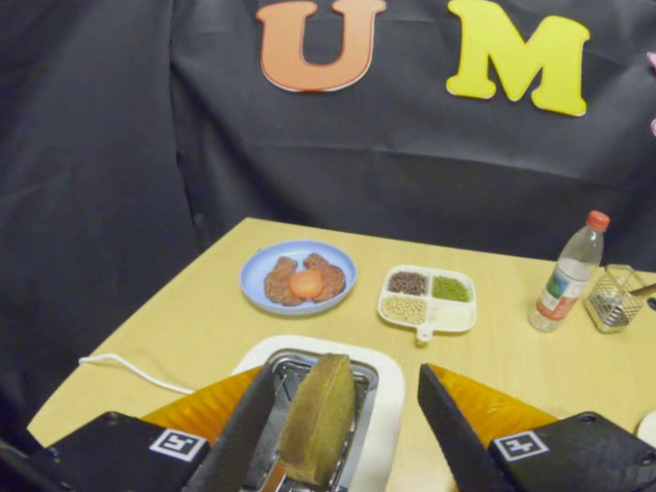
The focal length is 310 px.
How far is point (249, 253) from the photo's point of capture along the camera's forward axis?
0.659 m

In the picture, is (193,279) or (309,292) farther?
(193,279)

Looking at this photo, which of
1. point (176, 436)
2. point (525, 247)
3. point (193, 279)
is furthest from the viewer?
point (525, 247)

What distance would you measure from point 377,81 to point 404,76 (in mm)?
64

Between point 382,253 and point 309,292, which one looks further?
point 382,253

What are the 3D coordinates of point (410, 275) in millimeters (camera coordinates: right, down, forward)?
(151, 64, 555)

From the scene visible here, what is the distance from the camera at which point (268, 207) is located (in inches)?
32.91

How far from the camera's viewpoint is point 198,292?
53.3 centimetres

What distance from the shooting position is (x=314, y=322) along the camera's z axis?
0.471 meters

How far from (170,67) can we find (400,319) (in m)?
0.901

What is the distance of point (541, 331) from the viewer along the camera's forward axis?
0.409 metres

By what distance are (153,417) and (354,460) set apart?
0.123 m

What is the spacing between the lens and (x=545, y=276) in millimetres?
541

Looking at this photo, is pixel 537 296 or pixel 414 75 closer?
pixel 537 296

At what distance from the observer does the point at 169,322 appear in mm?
455

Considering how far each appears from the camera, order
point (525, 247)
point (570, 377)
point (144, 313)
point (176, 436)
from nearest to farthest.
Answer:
point (176, 436)
point (570, 377)
point (144, 313)
point (525, 247)

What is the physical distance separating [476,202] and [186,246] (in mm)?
850

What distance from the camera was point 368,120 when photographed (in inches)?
25.89

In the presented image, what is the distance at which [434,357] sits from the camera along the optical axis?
395 mm

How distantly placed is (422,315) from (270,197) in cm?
54.3

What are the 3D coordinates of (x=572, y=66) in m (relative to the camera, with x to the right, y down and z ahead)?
(0.569, -0.489, 0.429)

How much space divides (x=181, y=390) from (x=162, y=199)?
0.651 meters

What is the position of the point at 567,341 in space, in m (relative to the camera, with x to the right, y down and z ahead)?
(0.393, 0.191, 0.378)
